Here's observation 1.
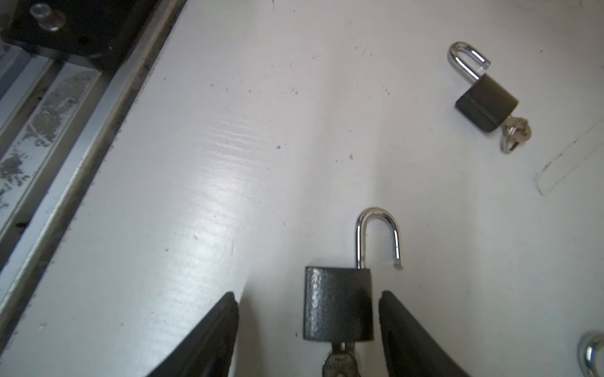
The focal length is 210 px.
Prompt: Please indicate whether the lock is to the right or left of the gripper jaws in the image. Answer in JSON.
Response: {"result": "right"}

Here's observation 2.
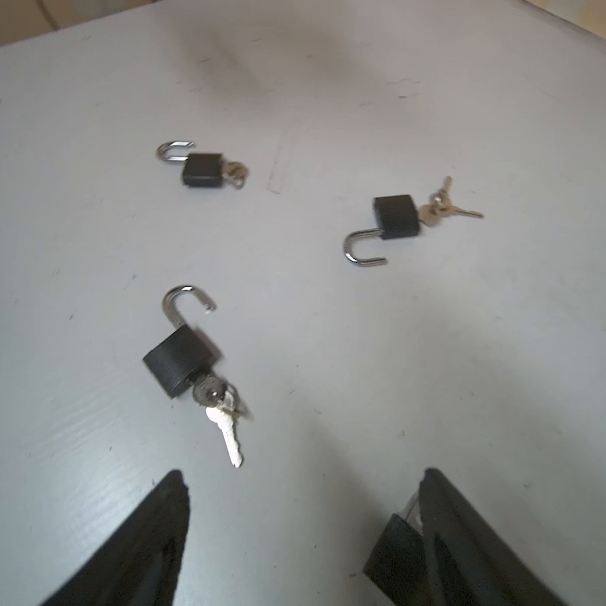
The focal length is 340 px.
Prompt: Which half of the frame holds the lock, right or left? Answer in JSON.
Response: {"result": "left"}

